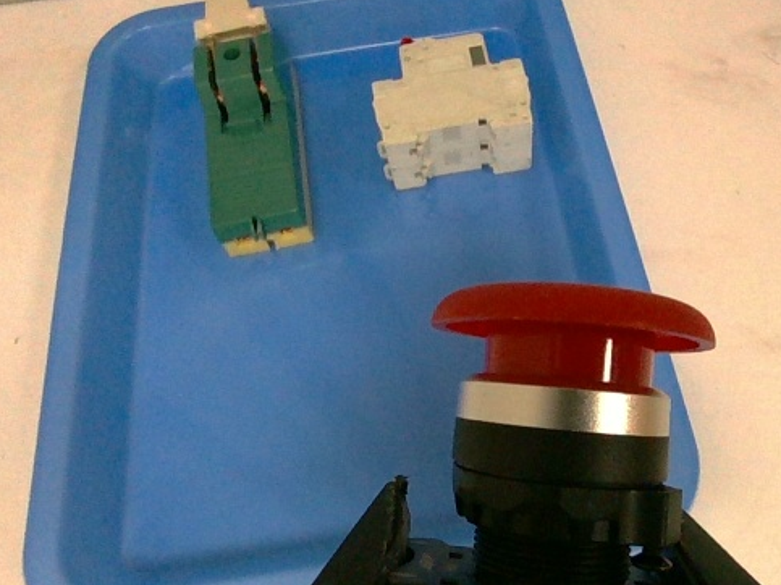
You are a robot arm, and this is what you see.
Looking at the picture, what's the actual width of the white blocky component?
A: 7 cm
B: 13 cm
A: 7 cm
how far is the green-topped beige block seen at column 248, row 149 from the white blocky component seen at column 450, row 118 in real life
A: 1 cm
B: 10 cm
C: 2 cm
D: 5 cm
B: 10 cm
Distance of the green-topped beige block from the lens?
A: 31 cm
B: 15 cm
A: 31 cm
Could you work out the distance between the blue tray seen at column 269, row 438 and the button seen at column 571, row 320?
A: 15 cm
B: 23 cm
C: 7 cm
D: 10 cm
B: 23 cm
